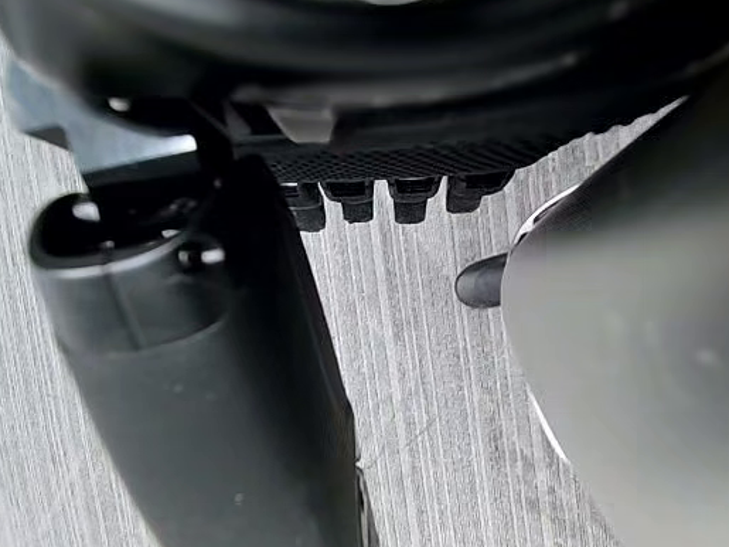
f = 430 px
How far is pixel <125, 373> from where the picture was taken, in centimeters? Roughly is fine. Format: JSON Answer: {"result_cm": 5}
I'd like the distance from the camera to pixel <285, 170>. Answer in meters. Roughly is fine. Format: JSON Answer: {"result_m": 0.09}
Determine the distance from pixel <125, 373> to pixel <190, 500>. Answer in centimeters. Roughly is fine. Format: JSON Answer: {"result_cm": 2}
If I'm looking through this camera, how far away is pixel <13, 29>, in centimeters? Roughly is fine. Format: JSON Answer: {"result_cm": 5}
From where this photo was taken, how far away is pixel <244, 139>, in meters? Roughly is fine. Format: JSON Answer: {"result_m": 0.07}
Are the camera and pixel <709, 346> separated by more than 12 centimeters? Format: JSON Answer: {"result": false}
